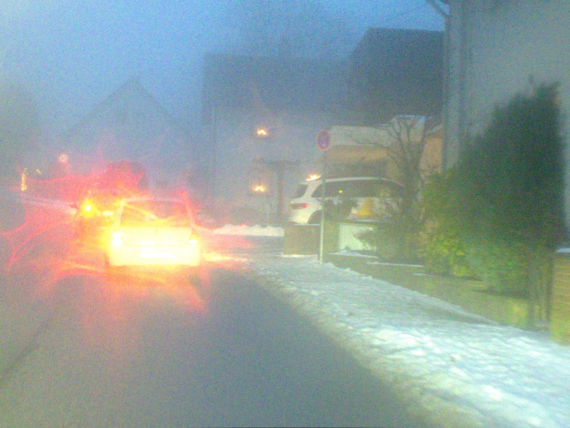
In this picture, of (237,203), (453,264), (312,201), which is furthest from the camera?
(237,203)

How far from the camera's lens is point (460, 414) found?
793 centimetres

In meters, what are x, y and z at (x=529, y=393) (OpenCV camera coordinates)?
(1.82, 1.32, 9.08)

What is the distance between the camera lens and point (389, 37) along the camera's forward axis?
108 ft

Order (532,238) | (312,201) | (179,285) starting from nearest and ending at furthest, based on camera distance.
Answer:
1. (532,238)
2. (179,285)
3. (312,201)

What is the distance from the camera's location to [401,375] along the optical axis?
33.9 ft

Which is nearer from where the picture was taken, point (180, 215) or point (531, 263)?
point (531, 263)

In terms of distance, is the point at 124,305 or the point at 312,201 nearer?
the point at 124,305

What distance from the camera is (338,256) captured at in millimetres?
25068

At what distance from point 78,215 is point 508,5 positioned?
15.5 m

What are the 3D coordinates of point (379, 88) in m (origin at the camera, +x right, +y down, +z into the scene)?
(1.73, -2.29, 22.37)

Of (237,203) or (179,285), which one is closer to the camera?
(179,285)

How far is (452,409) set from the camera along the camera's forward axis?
8.24 m

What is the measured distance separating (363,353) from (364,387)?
1.85 metres

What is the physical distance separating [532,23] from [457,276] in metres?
4.76

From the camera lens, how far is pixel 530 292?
14.8 meters

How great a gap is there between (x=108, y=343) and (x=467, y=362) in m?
3.69

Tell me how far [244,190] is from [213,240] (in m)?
39.2

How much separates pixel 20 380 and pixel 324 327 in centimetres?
483

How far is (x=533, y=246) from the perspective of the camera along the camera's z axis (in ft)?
46.7

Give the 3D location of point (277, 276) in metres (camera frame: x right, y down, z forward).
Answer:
(-0.13, 1.05, 20.70)

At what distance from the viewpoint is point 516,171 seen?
14.5 meters

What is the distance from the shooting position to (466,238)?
1628cm
